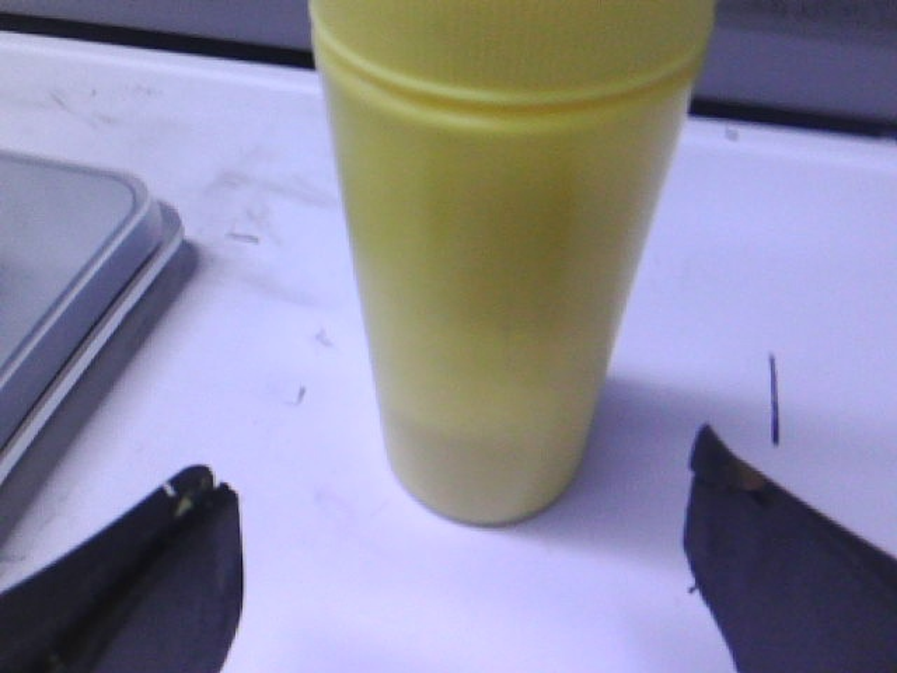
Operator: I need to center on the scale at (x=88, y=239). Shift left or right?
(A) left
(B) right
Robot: (A)
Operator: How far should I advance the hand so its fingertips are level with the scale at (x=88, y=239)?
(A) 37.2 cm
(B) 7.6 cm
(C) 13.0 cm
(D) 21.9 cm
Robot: (C)
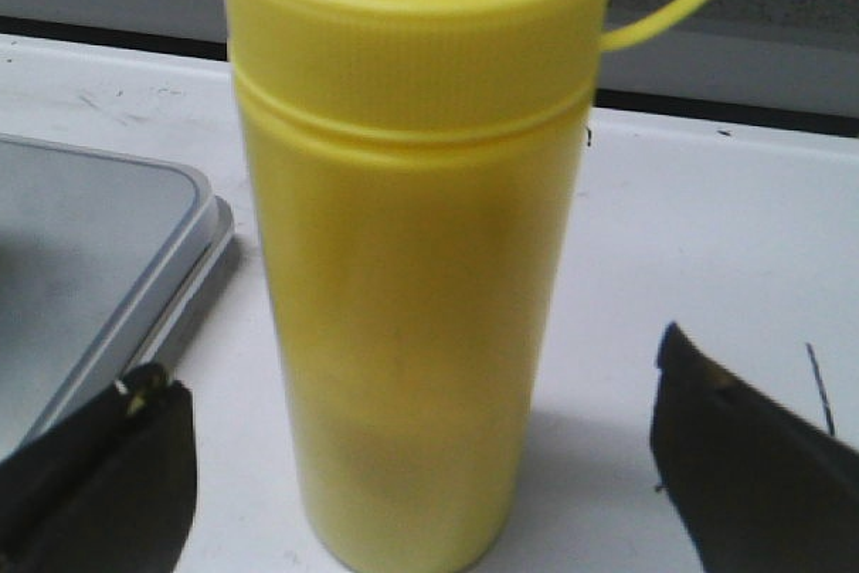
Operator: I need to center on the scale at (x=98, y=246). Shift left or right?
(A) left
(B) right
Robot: (A)
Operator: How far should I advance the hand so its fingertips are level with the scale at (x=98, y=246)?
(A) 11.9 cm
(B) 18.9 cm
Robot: (A)
